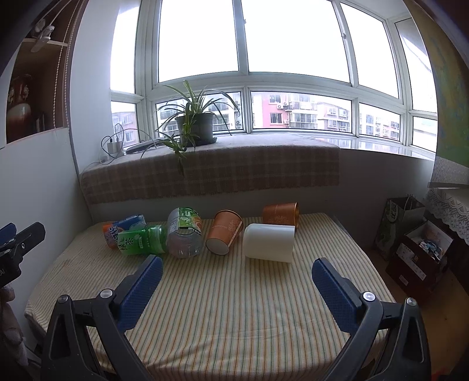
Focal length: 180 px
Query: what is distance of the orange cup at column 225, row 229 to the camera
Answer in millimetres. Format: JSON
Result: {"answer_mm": 380}
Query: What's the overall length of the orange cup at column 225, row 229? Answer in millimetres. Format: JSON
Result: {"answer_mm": 104}
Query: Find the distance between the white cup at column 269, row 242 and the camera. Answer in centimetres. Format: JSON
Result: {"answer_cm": 32.6}
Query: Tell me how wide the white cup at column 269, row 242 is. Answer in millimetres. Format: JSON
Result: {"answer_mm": 95}
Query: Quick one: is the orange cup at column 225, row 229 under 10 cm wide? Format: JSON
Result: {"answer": true}
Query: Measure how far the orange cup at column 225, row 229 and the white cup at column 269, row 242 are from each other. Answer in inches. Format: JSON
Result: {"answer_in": 4.0}
